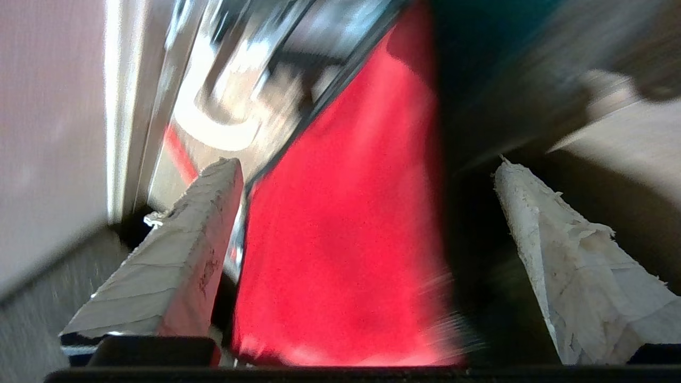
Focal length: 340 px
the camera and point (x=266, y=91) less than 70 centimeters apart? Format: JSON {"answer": true}
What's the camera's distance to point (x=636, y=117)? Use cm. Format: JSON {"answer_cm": 16.7}
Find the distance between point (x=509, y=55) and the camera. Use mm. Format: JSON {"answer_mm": 176}
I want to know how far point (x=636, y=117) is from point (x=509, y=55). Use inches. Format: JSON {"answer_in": 2.7}
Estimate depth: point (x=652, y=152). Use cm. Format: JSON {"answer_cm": 17.3}
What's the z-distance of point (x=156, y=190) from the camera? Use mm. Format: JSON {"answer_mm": 626}
